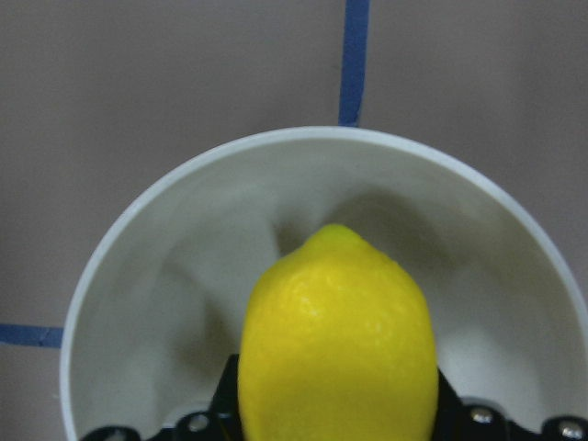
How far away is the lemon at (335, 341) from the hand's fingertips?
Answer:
0.053 meters
